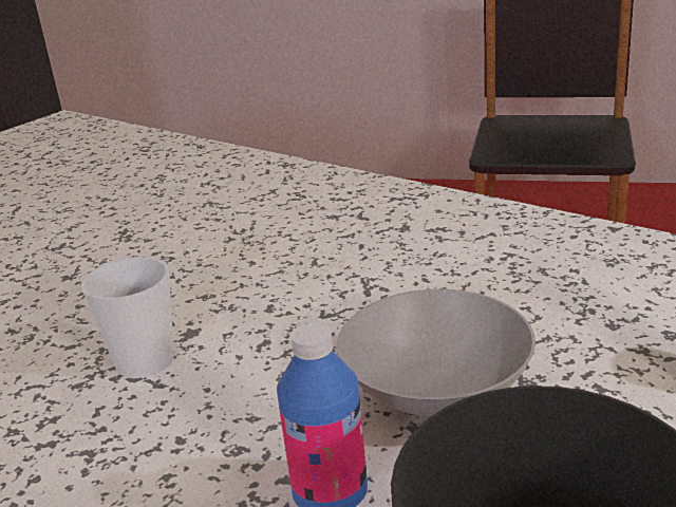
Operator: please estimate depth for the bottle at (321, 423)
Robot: 62.3 centimetres
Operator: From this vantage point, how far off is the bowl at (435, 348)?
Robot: 84.6 centimetres
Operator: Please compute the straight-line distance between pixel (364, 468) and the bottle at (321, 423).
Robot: 7.8 centimetres
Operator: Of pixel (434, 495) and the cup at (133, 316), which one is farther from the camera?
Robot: the cup at (133, 316)
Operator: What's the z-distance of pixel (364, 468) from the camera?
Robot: 67.4 centimetres
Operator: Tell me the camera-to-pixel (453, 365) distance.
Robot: 82.2 centimetres
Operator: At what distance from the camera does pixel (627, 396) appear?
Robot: 76.2 centimetres
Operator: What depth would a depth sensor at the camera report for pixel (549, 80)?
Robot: 250.2 centimetres
